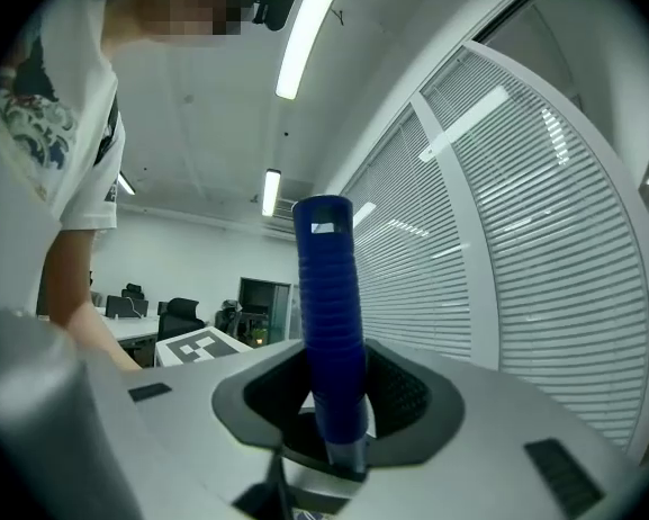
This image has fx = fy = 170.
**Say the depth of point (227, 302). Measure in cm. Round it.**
Somewhere near 266 centimeters.

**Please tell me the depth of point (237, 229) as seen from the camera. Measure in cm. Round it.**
Close to 378 centimeters.

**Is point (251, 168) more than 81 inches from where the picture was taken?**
yep

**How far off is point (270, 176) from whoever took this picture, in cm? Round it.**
That's 220 centimeters.

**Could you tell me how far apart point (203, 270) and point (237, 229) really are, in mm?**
That's roughly 1257 millimeters.

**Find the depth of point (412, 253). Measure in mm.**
Somewhere near 694 millimeters.

